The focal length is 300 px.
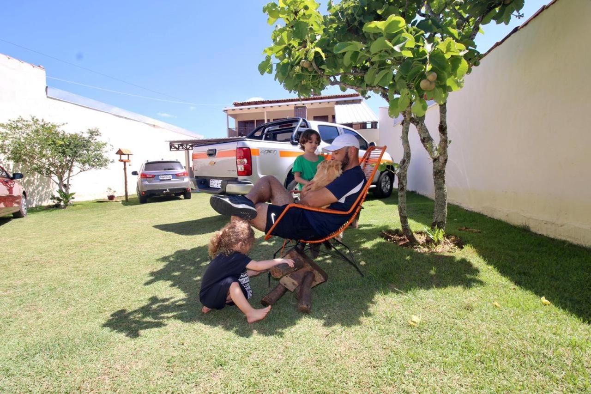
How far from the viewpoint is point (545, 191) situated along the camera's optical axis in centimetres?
408

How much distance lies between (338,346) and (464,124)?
19.6ft

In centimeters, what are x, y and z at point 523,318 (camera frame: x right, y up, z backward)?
(164, -88, -217)

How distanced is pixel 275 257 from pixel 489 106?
472 centimetres

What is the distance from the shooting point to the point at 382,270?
124 inches

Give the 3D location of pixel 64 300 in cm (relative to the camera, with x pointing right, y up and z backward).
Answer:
(-210, -94, -275)

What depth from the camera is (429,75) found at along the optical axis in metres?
2.41

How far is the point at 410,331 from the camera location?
211cm

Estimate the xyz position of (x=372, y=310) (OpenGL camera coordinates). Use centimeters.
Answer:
(62, -91, -242)

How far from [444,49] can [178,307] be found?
3.06 m

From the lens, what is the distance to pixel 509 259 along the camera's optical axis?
331cm

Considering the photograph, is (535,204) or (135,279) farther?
(535,204)

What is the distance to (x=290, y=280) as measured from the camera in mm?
2623

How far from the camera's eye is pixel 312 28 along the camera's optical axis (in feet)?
11.3

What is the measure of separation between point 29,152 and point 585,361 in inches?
464

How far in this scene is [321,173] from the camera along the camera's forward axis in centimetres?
308

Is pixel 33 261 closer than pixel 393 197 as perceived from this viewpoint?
Yes

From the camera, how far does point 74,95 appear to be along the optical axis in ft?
38.1

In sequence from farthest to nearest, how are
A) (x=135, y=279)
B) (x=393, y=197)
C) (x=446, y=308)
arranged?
(x=393, y=197)
(x=135, y=279)
(x=446, y=308)

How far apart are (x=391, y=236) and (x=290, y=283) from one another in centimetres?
224

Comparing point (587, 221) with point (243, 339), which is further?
point (587, 221)

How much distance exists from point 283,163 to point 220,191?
1.27 meters

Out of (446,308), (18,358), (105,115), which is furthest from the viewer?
(105,115)
